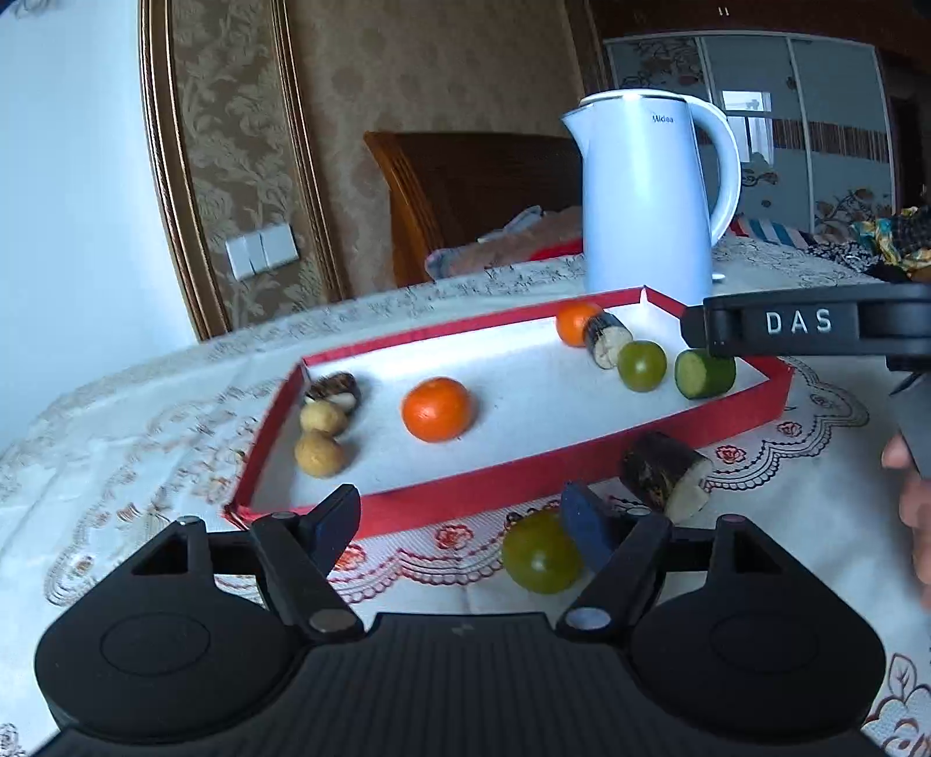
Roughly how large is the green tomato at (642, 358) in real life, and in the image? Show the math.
Real size ≈ 3.4 cm
Edge pixels: (642, 340), (642, 392)
Apparent size = 392 - 340 = 52 px
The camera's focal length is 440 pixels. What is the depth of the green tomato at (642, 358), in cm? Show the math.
Depth = focal length · real size / apparent size = 440 · 3.4 / 52 = 28.8 cm
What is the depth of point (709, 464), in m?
0.17
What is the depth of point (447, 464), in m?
0.25
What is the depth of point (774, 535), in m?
0.15
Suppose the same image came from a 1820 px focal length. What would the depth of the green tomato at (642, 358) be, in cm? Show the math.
Depth = focal length · real size / apparent size = 1820 · 3.4 / 52 = 119.0 cm
